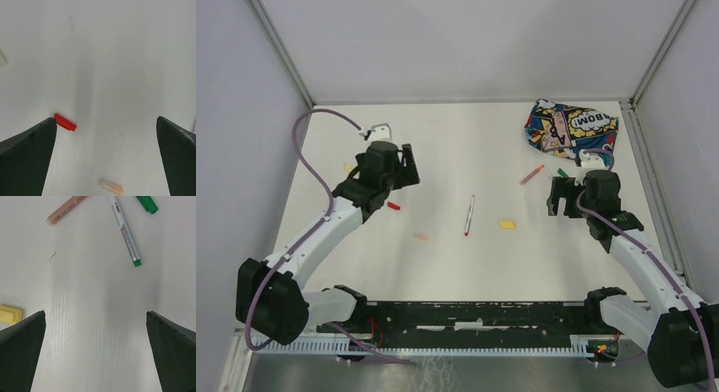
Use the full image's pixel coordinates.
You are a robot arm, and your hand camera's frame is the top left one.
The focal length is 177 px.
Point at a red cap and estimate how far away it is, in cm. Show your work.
Position in the image: (65, 122)
Edge pixels: (53, 115), (75, 129)
Apparent size = sqrt((75 - 53)^2 + (129 - 115)^2) = 26 px
Actual size ≈ 4.2 cm
Depth = focal length * actual size / apparent size = 177 * 4.2 / 26 = 28.6 cm
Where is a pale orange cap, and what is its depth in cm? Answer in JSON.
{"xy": [112, 187], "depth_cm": 29.5}
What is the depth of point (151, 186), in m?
0.305
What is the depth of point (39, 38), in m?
0.294
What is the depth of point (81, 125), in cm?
29.4
